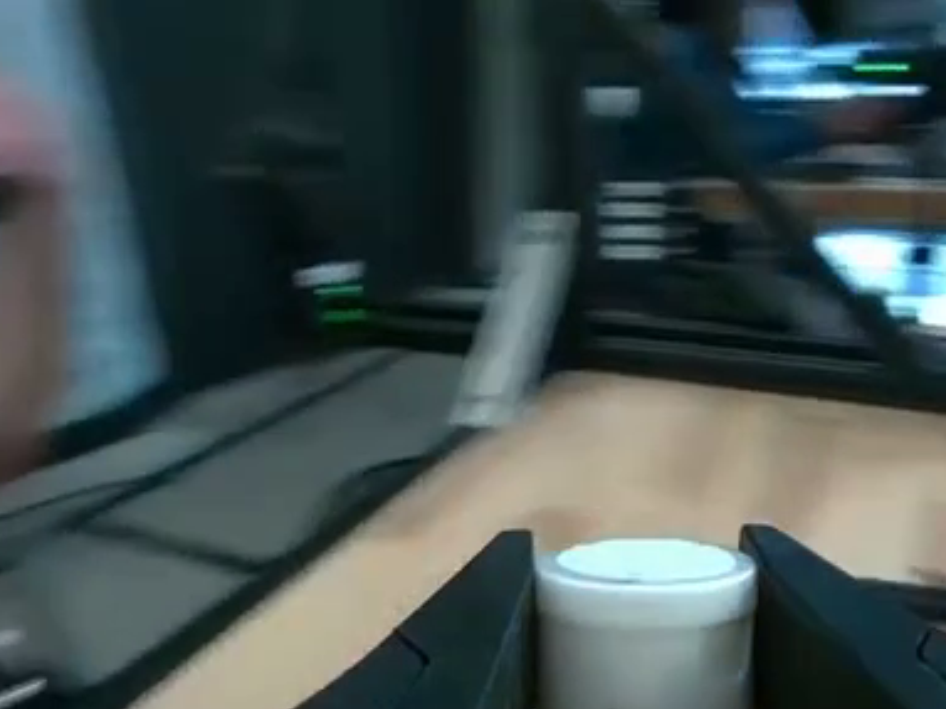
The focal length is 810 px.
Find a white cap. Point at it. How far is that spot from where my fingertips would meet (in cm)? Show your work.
Where the fingertips would meet: pixel (651, 577), depth ≈ 10.9 cm
White cap: pixel (643, 599), depth ≈ 8.4 cm
Ahead = object depth - fingertip depth = 8.4 - 10.9 = -2.5 cm
Right of the fingertips ≈ -0.3 cm
Down from the fingertips ≈ -0.2 cm
Straight-line distance = √(ahead² + right² + down²) = √((-2.5)² + (-0.3)² + (-0.2)²) = 2.5 cm
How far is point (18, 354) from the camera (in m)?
0.597
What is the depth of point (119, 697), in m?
0.265
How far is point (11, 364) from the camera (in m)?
0.599
